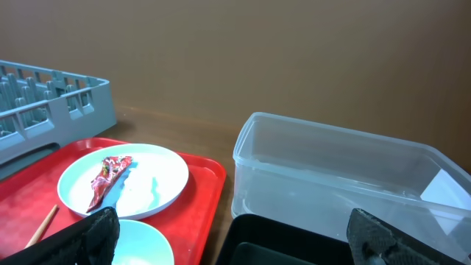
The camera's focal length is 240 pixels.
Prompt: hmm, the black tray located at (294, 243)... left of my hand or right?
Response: Right

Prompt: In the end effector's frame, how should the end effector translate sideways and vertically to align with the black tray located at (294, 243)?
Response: Right: 74 mm, down: 172 mm

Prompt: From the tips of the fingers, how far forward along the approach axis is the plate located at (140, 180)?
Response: Approx. 243 mm

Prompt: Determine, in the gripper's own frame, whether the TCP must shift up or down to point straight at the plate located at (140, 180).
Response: Down

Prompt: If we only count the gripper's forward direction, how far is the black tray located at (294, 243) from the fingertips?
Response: Approx. 136 mm

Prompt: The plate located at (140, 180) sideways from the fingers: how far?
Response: Left: 150 mm

